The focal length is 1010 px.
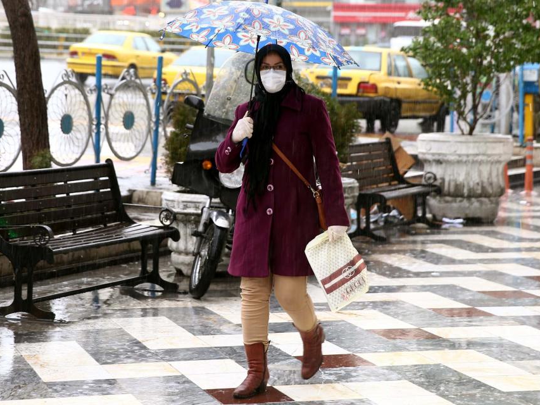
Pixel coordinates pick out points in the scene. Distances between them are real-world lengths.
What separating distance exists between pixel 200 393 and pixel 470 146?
22.1ft

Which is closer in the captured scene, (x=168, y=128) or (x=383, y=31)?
(x=168, y=128)

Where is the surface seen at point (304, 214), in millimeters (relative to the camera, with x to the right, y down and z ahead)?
(171, 59, 5055)

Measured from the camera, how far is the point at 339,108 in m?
9.84

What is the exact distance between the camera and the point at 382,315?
270 inches

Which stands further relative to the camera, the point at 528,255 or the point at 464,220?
the point at 464,220

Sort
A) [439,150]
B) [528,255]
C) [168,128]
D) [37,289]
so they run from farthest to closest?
[168,128] > [439,150] > [528,255] > [37,289]

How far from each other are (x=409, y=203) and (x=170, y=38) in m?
33.2

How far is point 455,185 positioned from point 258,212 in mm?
6530

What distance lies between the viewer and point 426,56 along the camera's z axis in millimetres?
11062

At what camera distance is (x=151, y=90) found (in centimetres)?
1250

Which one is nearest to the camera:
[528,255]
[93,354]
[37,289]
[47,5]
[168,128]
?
[93,354]

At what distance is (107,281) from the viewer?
7.75 metres

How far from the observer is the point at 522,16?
10.8m

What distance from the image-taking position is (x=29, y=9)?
937 cm

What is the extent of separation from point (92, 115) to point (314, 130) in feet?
22.4

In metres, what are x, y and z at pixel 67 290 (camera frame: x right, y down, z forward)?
(-1.49, 0.64, 7.44)

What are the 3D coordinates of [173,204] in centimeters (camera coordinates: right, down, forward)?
(-75, 2, 789)

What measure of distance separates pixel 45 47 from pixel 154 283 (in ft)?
117

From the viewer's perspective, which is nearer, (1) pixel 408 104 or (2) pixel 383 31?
(1) pixel 408 104

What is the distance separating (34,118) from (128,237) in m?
2.89

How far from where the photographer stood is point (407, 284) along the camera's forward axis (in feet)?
26.1

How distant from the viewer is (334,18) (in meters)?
64.7
